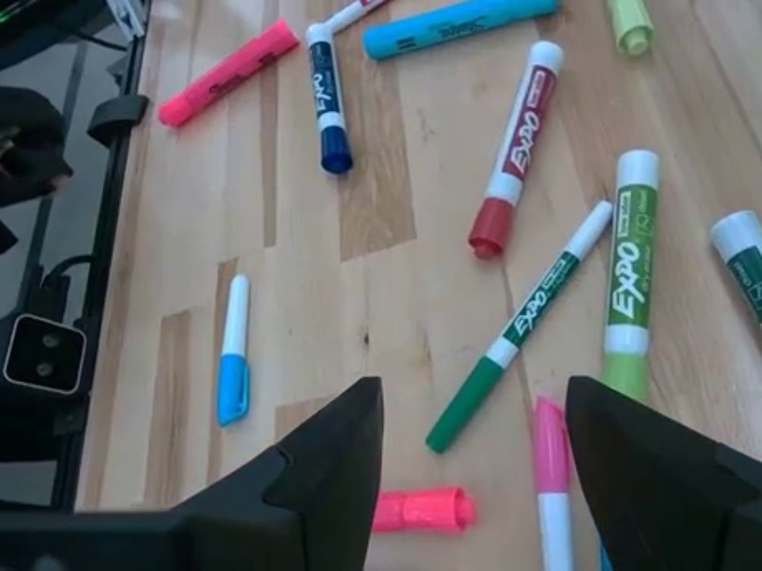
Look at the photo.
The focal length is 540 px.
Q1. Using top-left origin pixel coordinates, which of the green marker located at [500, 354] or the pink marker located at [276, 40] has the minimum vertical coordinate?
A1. The pink marker.

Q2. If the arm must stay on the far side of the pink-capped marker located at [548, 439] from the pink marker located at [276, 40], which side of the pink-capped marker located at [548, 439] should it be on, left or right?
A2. Right.

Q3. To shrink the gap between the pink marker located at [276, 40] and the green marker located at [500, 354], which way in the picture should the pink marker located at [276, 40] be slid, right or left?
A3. Right.

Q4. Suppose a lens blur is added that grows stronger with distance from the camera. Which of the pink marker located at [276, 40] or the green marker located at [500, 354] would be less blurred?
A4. The green marker.

